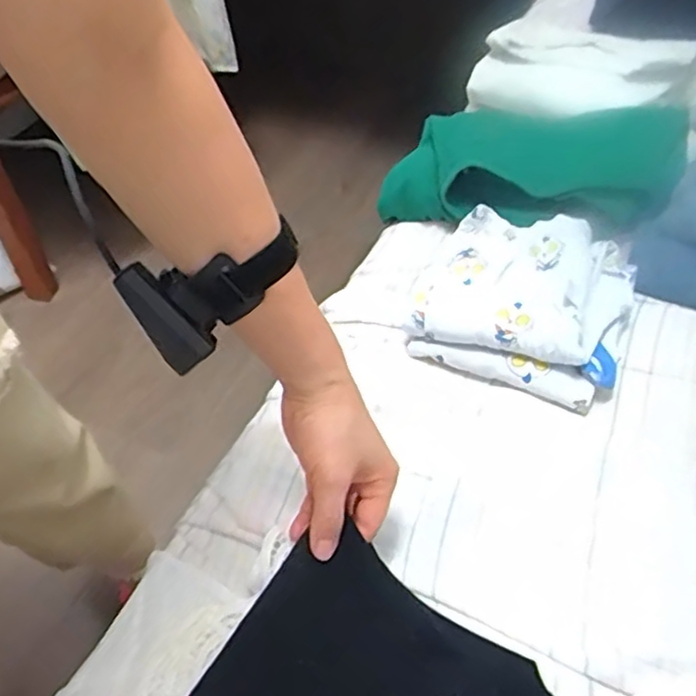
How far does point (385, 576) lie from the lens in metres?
0.418

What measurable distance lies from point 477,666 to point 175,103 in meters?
0.348

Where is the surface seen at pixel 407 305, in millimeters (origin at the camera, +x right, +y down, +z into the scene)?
(56, -41, 639)

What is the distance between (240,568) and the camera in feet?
1.556

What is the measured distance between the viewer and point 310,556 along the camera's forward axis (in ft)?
1.364

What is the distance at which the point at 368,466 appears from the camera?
42.1 centimetres

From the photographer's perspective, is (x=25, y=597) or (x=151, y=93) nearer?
(x=151, y=93)

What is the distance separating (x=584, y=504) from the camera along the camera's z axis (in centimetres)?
49.0

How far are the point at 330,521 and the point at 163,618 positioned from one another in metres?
0.147

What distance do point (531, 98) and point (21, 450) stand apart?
694mm

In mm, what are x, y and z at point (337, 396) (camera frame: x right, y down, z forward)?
(-6, 30, 412)

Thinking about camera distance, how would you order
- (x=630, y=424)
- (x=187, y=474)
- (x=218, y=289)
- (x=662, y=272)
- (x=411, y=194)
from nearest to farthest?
(x=218, y=289), (x=630, y=424), (x=662, y=272), (x=411, y=194), (x=187, y=474)

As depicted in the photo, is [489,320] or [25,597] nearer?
[489,320]

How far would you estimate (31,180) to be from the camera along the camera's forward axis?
1.356 meters

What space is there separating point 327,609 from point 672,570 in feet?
0.771

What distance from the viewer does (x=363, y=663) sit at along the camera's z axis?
0.386 meters

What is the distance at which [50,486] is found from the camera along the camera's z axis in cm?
62.6

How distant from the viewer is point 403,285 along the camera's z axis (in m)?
0.648

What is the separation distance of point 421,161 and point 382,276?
0.164 meters

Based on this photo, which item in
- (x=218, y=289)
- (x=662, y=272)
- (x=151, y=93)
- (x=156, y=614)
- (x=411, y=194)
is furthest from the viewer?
(x=411, y=194)

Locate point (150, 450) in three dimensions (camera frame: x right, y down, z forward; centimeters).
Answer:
(-33.6, 17.6, 115.0)

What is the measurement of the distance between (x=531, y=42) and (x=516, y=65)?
0.048 metres

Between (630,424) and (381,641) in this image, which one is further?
(630,424)
